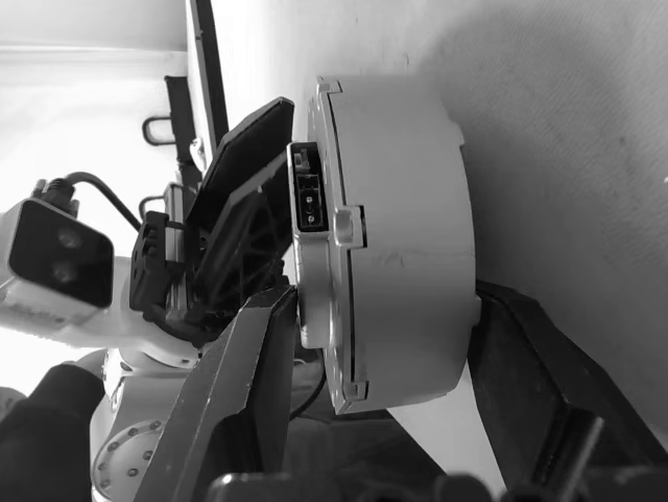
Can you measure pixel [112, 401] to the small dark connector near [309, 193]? It's about 0.208 metres.
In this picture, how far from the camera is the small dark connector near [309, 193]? Roughly 0.097 metres.
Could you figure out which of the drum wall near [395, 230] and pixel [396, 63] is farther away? Pixel [396, 63] is the farther one.
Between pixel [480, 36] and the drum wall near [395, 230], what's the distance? roughly 0.058 metres
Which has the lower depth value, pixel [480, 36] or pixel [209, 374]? The closer one is pixel [209, 374].
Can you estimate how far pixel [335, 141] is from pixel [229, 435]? I get 0.058 metres.
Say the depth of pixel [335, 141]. It's 0.085 metres away.
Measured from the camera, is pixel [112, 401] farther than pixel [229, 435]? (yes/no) yes
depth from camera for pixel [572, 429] The depth is 0.062 metres.
